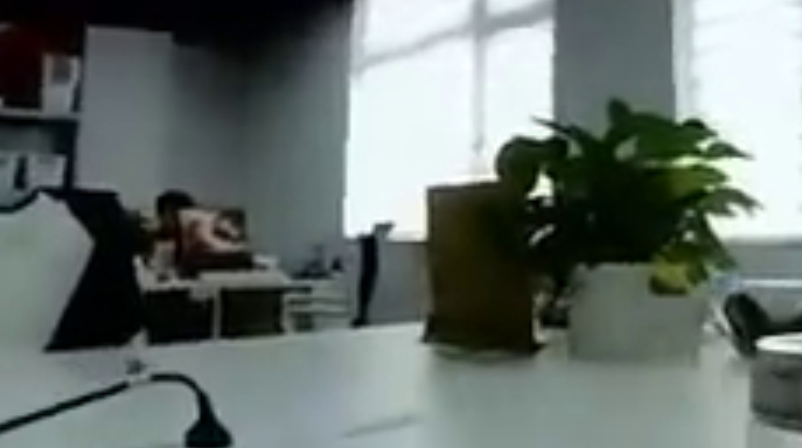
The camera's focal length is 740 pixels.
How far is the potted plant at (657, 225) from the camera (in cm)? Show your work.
True size ≈ 31.9 cm
Endpoints: (534, 269), (743, 196)
Apparent size = √((743 − 534)² + (269 − 196)²) = 221 px
Depth = focal length × true size ÷ apparent size = 740 × 31.9 ÷ 221 = 106.8 cm
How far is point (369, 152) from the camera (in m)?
4.488
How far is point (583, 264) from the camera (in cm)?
103.8
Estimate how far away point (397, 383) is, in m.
0.831
